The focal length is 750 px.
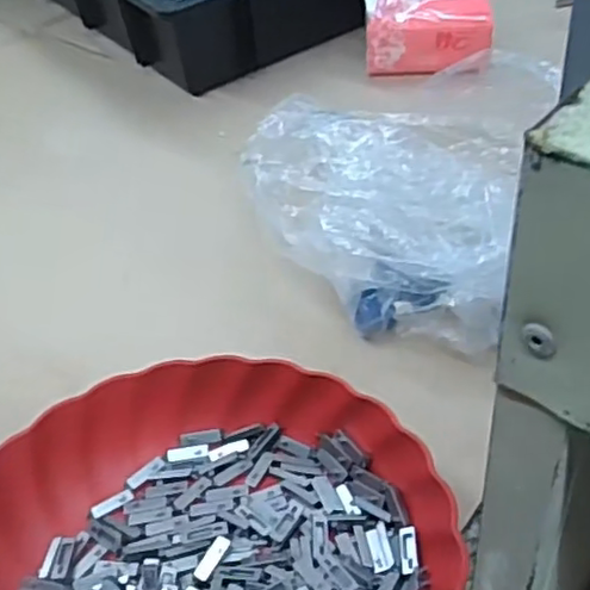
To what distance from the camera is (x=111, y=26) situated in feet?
2.87

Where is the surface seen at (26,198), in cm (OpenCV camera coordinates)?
(-22.6, -7.9, 66.1)

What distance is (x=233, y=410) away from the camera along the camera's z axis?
427 millimetres

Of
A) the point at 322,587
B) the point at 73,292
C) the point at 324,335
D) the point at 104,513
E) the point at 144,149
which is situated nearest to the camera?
the point at 322,587

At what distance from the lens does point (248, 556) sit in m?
0.37

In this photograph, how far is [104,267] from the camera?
581 mm

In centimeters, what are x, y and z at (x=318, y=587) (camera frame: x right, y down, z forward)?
(1.1, 14.0, 34.8)

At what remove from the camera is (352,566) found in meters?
0.35

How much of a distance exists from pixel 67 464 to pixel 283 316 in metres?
0.17

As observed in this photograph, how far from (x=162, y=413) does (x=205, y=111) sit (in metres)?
0.38

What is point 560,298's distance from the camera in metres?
0.15

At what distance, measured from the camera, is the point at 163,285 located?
0.55 m

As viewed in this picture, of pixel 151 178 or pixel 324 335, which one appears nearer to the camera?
pixel 324 335

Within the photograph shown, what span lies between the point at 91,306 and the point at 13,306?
0.185 feet

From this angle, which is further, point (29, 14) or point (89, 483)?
point (29, 14)

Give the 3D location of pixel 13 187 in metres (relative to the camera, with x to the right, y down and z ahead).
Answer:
(-0.241, -0.090, 0.673)

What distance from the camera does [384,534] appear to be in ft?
1.20

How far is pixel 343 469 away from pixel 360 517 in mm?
30

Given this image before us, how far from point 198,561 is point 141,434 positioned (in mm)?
92

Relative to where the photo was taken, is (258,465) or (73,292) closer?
(258,465)

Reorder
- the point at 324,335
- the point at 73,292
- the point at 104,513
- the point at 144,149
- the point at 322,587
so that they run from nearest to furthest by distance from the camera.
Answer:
the point at 322,587 < the point at 104,513 < the point at 324,335 < the point at 73,292 < the point at 144,149

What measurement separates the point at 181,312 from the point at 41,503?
17.3cm

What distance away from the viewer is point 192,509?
1.303 ft
